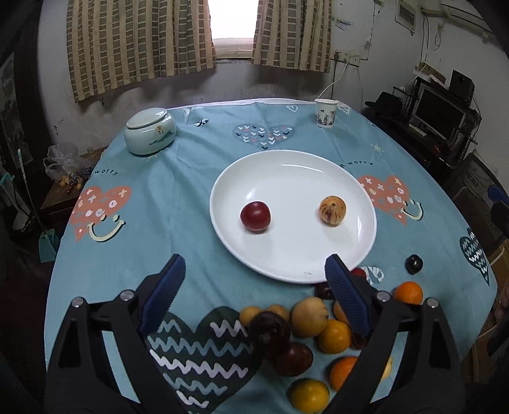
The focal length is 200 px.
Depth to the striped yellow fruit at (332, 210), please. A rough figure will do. 10 in
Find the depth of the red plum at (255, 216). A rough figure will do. 10 in
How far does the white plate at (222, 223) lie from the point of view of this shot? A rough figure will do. 10 in
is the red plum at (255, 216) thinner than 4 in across yes
